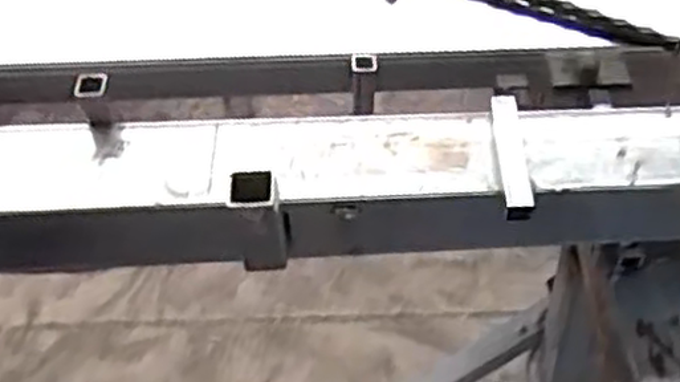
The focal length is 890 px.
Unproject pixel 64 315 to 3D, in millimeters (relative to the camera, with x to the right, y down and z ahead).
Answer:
(-402, 180, 1437)

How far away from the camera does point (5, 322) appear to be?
4.722 feet

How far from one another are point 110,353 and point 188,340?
110mm

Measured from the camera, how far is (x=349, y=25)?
0.87 meters

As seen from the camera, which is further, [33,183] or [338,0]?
[338,0]

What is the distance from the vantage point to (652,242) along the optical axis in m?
0.70

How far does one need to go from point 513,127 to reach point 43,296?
0.98m

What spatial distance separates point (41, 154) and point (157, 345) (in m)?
0.77

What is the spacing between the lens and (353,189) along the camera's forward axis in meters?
0.66

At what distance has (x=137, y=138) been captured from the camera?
2.276 feet

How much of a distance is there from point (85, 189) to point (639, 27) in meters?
0.48

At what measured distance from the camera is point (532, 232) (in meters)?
0.68

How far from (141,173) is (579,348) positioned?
54.0cm

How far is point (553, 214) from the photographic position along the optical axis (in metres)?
0.67

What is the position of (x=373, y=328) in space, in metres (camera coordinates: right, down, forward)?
(0.056, 0.210, 1.409)

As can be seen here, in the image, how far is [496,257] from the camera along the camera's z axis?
4.879 ft

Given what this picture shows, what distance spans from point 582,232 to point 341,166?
19.6cm

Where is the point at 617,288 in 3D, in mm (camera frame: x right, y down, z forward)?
(227, 80, 714)

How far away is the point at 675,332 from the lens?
0.68m
